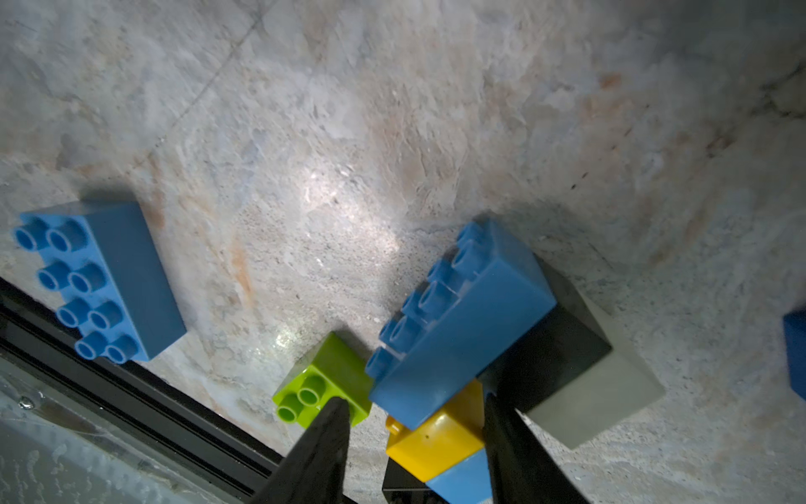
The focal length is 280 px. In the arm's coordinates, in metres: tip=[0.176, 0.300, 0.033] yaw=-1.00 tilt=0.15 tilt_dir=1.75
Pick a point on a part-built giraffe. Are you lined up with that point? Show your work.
Part-built giraffe: pixel (461, 332)
Spot straight below the gripper: (414, 397)
Gap right in the image ≈ 0.014 m
Gap up in the image ≈ 0.029 m
Image right, in the arm's axes = (cos(yaw), sin(yaw)) = (cos(-1.00), sin(-1.00)) = (0.540, -0.841)
Image up, in the arm's axes = (-sin(yaw), cos(yaw)) = (0.841, 0.540)
Move = gap right · image right + gap up · image up = 0.014 · (0.540, -0.841) + 0.029 · (0.841, 0.540) = (0.032, 0.004) m
Target = tip + move = (0.176, 0.300) + (0.032, 0.004) = (0.208, 0.304) m
Distance to move = √(0.032² + 0.004²) = 0.032 m
Lined up (within 0.02 m)? 0.032 ≥ 0.02, so no
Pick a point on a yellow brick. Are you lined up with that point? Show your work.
Yellow brick: pixel (436, 436)
Spot straight below the gripper: (414, 397)
Gap right in the image ≈ 0.008 m
Gap up in the image ≈ -0.015 m
Image right, in the arm's axes = (cos(yaw), sin(yaw)) = (cos(-1.00), sin(-1.00)) = (0.540, -0.841)
Image up, in the arm's axes = (-sin(yaw), cos(yaw)) = (0.841, 0.540)
Move = gap right · image right + gap up · image up = 0.008 · (0.540, -0.841) + (-0.015) · (0.841, 0.540) = (-0.008, -0.015) m
Target = tip + move = (0.176, 0.300) + (-0.008, -0.015) = (0.168, 0.285) m
Distance to move = √((-0.008)² + (-0.015)²) = 0.017 m
Lined up (within 0.02 m)? 0.017 < 0.02, so yes
